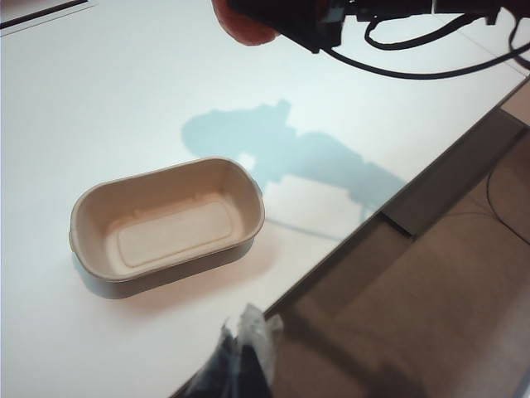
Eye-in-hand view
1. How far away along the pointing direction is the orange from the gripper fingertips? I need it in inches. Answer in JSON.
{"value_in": 11.3}
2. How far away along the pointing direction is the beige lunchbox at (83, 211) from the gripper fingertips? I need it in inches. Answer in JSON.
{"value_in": 10.3}
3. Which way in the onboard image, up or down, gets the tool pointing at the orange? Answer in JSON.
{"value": "up"}
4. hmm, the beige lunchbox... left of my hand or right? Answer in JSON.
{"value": "left"}
